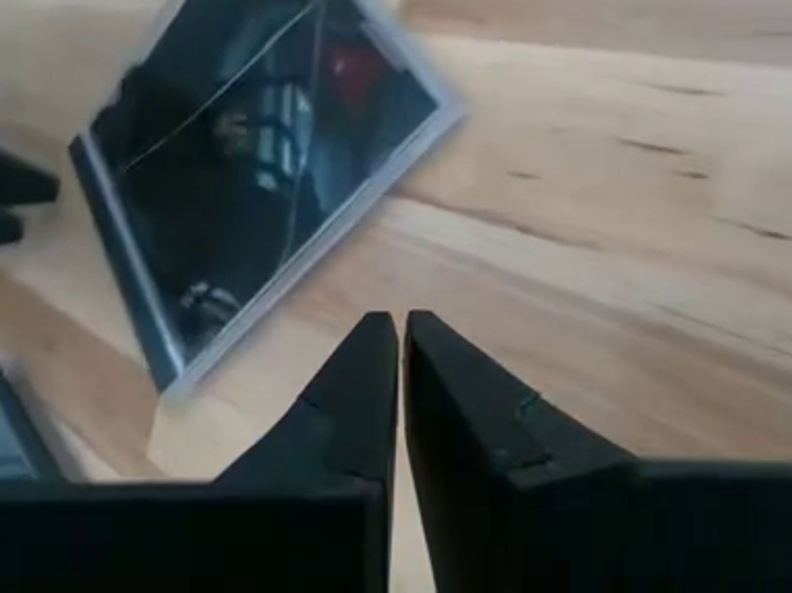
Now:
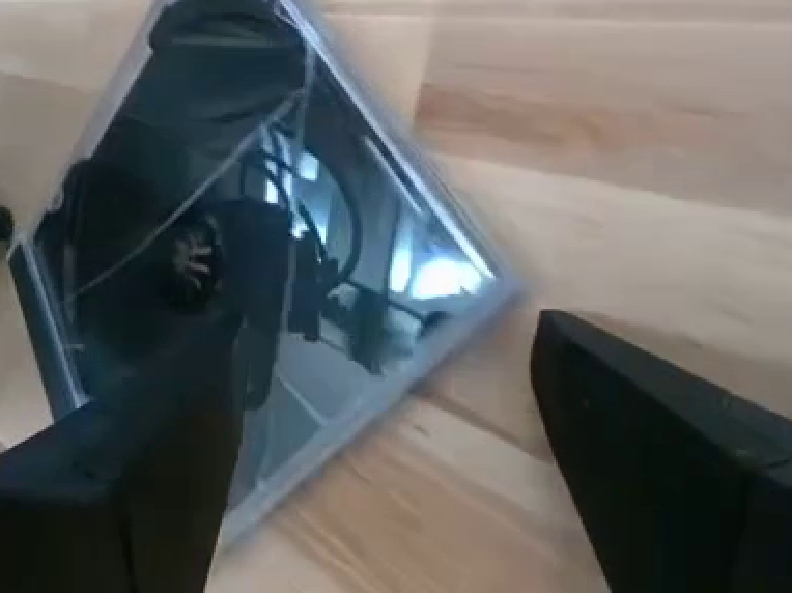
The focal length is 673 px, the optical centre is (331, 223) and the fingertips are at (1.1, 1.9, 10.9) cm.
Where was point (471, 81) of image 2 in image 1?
out of view
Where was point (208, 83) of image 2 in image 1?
out of view
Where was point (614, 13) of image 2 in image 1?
out of view
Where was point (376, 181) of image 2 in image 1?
[372, 57]
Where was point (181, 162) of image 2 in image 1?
[220, 59]
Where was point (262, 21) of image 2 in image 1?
out of view
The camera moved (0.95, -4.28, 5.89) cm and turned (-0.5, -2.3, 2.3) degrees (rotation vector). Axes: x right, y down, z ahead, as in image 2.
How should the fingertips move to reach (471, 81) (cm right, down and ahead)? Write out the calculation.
Same point in image 1: out of view, so can't triangulate
Estimated depth: about 12.6 cm
Right of the camera = (x - centre x) * depth / focal length = (471 - 331) * 12.6 / 673 = 2.6 cm
Down from the camera = (y - centre y) * depth / focal length = (81 - 223) * 12.6 / 673 = -2.7 cm
Offset = (right, down, depth) - fingertips = (2.6, -2.7, 12.6) - (1.1, 1.9, 10.9) = (1.5, -4.6, 1.7) cm
Between the fingers? no
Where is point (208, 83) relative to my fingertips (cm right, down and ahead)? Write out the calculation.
Same point in image 1: out of view, so can't triangulate
Estimated depth: about 17.8 cm
Right of the camera = (x - centre x) * depth / focal length = (208 - 331) * 17.8 / 673 = -3.3 cm
Down from the camera = (y - centre y) * depth / focal length = (83 - 223) * 17.8 / 673 = -3.7 cm
Offset = (right, down, depth) - fingertips = (-3.3, -3.7, 17.8) - (1.1, 1.9, 10.9) = (-4.4, -5.6, 6.9) cm
Between the fingers? no
